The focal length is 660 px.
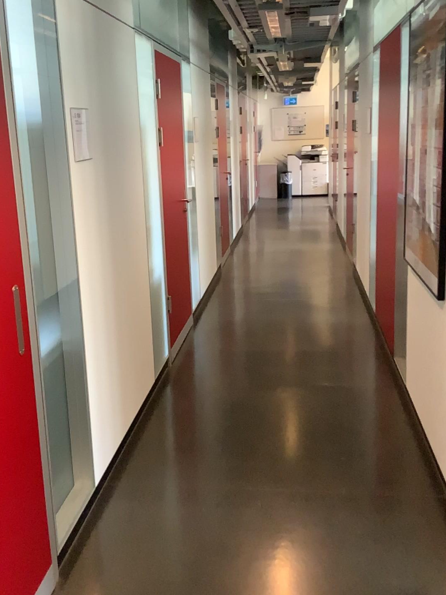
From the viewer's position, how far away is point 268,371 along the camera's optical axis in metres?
4.43

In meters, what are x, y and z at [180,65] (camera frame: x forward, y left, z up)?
(4.80, 0.31, 1.71)

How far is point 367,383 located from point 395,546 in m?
1.65

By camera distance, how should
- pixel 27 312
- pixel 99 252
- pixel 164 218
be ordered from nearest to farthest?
pixel 27 312
pixel 99 252
pixel 164 218

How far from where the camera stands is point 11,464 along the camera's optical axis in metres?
2.10

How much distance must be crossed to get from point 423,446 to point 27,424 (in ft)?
6.76

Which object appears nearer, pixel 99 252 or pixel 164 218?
pixel 99 252

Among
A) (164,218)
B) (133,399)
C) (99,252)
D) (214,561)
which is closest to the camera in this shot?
(214,561)

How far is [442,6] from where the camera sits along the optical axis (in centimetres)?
254

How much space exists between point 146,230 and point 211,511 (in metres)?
1.71

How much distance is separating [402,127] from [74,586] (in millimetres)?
2769

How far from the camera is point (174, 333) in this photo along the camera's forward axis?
4.95m

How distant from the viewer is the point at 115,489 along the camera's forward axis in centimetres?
303

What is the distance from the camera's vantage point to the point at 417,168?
3237 millimetres

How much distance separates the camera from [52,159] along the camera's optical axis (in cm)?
247

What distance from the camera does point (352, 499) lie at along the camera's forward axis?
2.92 m

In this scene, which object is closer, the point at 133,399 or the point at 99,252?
the point at 99,252

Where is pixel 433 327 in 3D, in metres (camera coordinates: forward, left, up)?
(2.94, -0.92, -0.13)

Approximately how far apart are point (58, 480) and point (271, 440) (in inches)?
46.6

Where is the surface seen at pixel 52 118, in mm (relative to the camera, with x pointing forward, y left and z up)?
(2471, 648, 680)

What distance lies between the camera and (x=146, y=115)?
4080mm

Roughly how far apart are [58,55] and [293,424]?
2.22 metres
